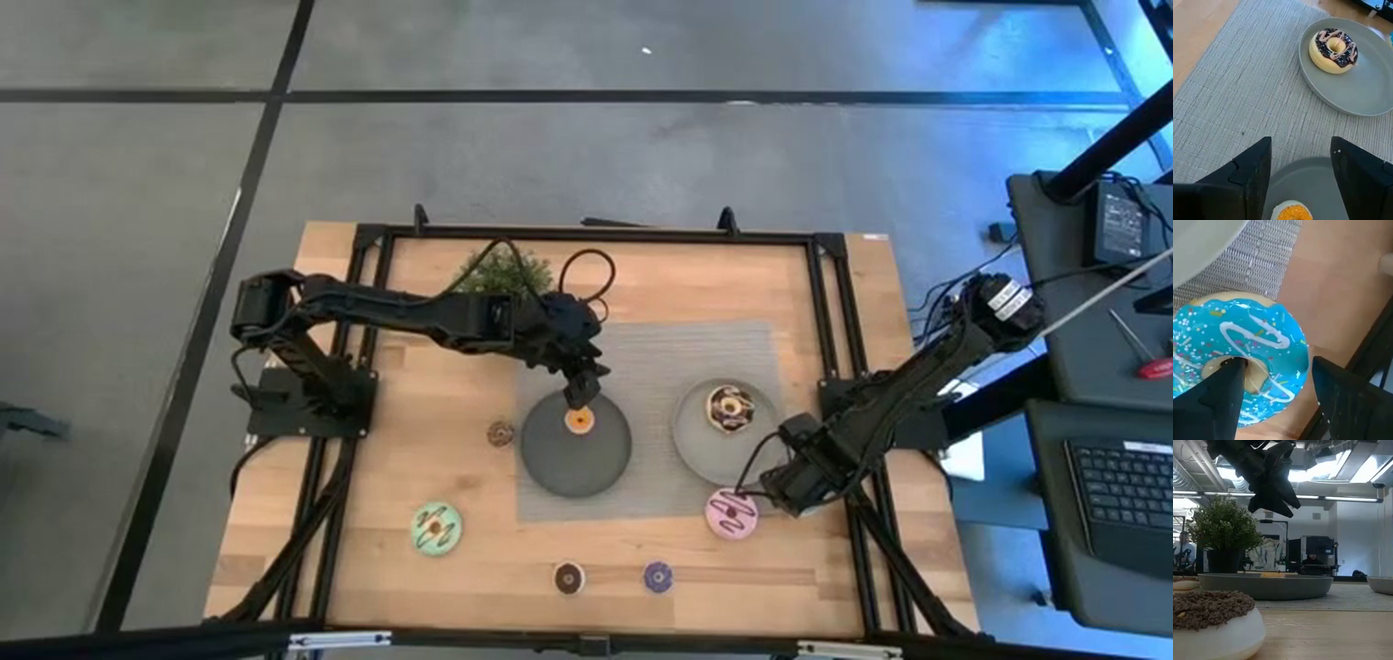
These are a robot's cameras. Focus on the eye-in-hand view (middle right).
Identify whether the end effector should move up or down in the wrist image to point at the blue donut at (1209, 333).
Aiming the end effector at the blue donut at (1209, 333) requires, in the camera image, a move up.
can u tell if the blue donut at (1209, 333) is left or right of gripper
Relative to my fingers, the blue donut at (1209, 333) is on my left.
